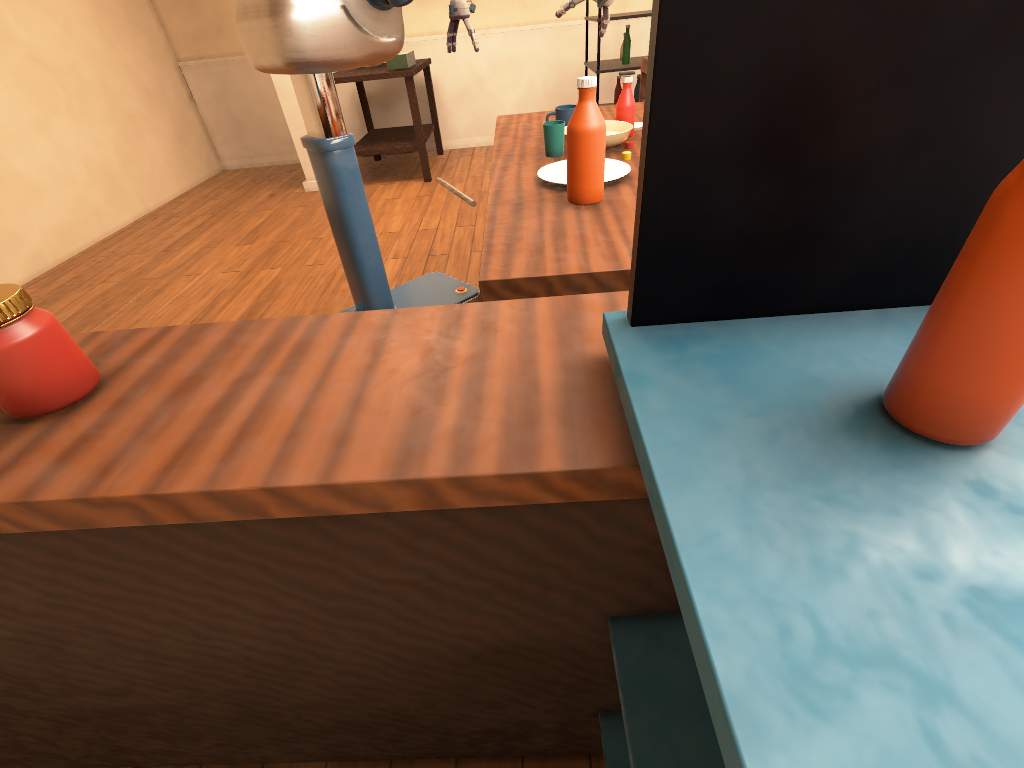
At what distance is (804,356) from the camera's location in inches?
14.19

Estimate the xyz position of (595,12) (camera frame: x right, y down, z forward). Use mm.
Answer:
(770, -3427, 4309)

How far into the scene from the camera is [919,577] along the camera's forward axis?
224 mm

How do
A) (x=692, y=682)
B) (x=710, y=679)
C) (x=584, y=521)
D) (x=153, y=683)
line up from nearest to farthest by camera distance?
1. (x=710, y=679)
2. (x=584, y=521)
3. (x=692, y=682)
4. (x=153, y=683)

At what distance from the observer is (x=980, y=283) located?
23.7cm

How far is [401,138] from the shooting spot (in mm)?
4218

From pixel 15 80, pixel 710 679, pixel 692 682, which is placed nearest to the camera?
pixel 710 679

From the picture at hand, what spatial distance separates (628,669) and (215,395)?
51.1cm

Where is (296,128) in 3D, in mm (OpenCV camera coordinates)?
(-1790, -2123, 3881)

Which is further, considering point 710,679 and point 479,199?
point 479,199

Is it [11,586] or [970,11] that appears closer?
[970,11]

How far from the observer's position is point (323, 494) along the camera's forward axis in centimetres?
36.7

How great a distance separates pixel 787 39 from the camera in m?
0.284

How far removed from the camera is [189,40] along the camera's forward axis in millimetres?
4425

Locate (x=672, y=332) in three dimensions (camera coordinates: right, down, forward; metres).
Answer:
(0.138, -0.044, 0.400)

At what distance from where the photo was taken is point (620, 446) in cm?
36.4

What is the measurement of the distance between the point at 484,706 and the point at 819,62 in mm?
863

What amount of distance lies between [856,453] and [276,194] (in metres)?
4.863

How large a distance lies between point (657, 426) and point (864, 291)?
0.775 ft

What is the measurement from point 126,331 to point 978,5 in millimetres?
827

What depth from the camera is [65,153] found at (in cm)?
335.2

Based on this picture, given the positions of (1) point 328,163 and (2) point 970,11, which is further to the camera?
(1) point 328,163

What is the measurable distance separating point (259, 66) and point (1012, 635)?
164.5 centimetres
